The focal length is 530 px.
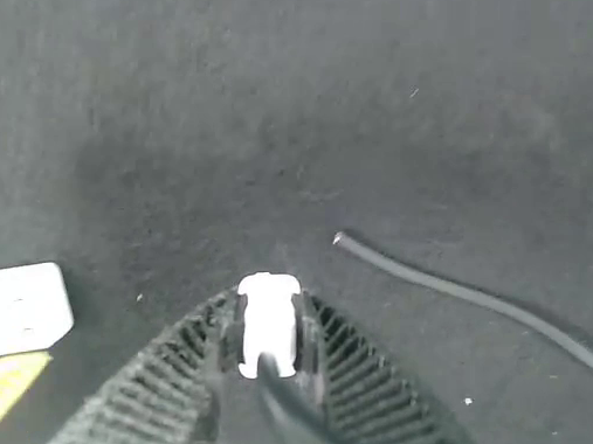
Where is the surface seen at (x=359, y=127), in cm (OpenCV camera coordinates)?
(2.4, -3.6, 20.6)

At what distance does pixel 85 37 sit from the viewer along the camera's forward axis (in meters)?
0.20

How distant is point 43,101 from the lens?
205mm

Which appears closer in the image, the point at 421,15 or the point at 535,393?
the point at 421,15

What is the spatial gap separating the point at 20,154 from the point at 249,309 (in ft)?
0.45

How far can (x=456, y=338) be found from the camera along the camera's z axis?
221mm

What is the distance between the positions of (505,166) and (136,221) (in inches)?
5.80

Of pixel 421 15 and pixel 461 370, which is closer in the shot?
pixel 421 15

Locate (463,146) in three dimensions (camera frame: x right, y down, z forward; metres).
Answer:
(0.065, -0.029, 0.207)

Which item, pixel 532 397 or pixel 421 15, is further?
pixel 532 397

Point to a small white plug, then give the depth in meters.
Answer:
(269,314), 0.121 meters

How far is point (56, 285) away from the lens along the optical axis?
216 mm

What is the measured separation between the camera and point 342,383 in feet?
0.31

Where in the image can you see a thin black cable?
[473, 296]

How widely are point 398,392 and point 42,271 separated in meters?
0.17

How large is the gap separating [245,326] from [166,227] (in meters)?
0.10

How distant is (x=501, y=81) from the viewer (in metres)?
0.20

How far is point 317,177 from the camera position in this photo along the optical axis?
209mm

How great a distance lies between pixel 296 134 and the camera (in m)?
0.21
